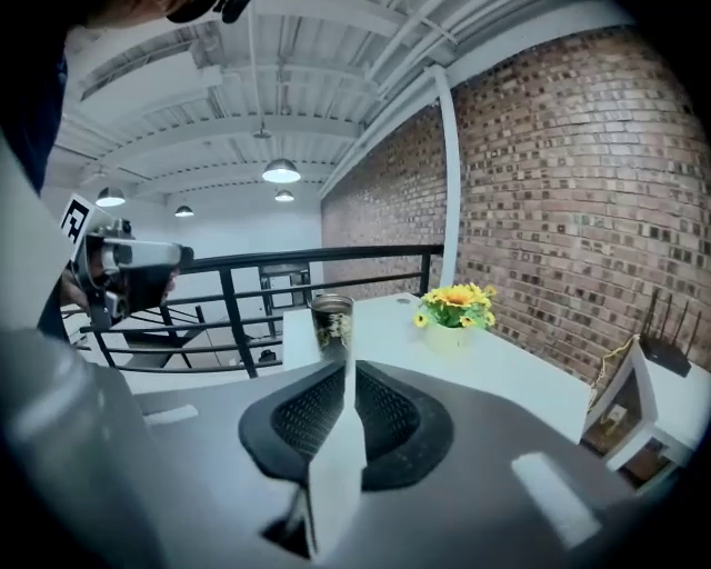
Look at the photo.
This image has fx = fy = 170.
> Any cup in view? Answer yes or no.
yes
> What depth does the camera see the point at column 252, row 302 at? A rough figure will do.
16 ft
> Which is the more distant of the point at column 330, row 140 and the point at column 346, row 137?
the point at column 330, row 140
